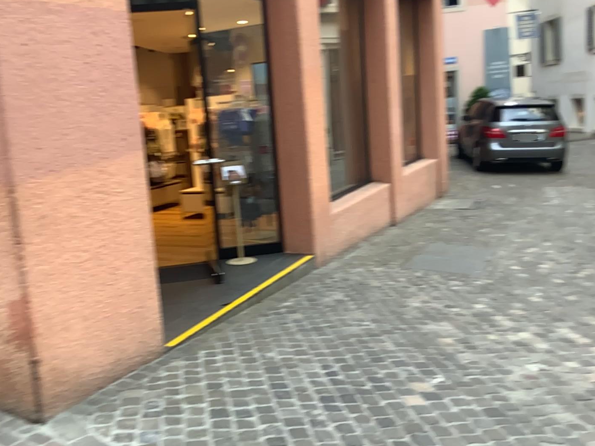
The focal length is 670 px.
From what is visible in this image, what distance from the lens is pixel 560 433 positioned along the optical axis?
2.96m

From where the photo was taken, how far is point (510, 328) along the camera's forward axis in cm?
444

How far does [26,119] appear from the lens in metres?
2.81

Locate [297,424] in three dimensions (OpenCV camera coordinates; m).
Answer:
(0.00, 0.87, 2.95)

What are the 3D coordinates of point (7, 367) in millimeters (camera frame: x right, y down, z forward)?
(-1300, 649, 2954)

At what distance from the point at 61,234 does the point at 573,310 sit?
3602mm

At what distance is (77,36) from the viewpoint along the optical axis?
3.13 m

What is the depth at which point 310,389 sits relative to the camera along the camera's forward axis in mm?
3324

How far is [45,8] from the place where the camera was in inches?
116

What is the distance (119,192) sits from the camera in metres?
3.46

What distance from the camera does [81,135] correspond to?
3.17m

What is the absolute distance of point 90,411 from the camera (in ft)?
9.99

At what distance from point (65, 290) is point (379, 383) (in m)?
1.61

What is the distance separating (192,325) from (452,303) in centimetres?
195

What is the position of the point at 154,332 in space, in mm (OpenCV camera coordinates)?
(-801, 611, 3725)
